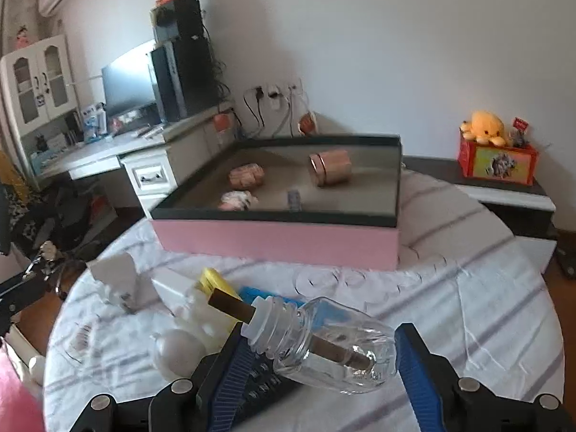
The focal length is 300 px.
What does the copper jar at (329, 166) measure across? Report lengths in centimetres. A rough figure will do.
6 centimeters
